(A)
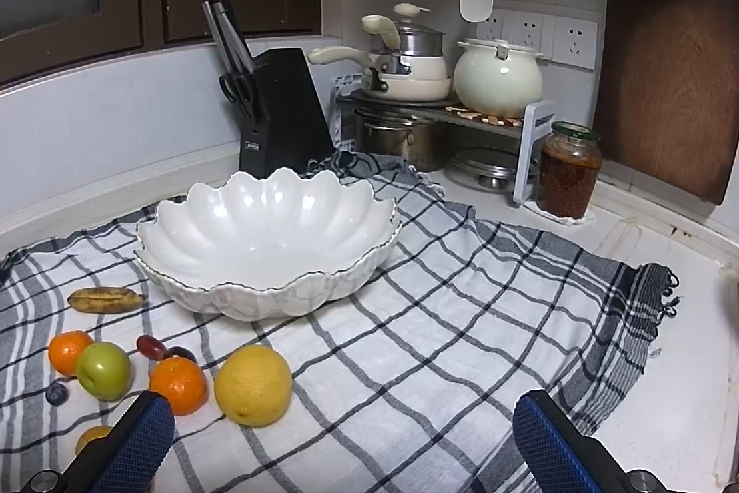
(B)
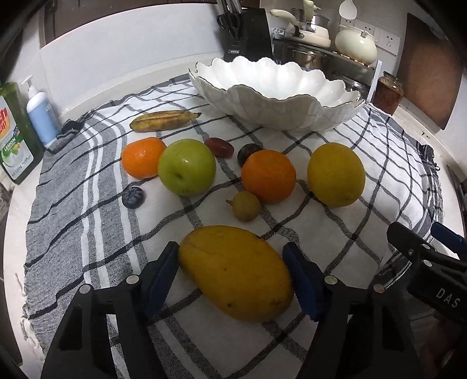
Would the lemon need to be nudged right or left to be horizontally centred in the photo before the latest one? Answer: Right.
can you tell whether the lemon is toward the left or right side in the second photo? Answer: Right.
